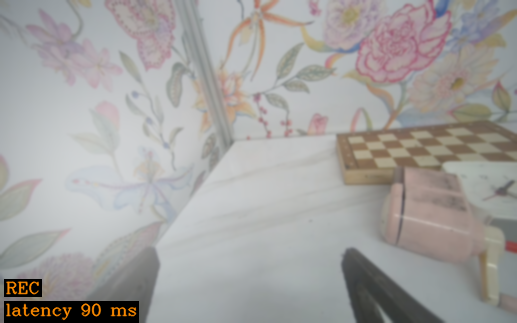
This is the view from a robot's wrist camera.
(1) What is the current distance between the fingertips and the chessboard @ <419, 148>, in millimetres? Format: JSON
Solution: {"estimate_mm": 329}
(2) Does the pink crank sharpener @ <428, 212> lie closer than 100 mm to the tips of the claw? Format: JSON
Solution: {"estimate": false}
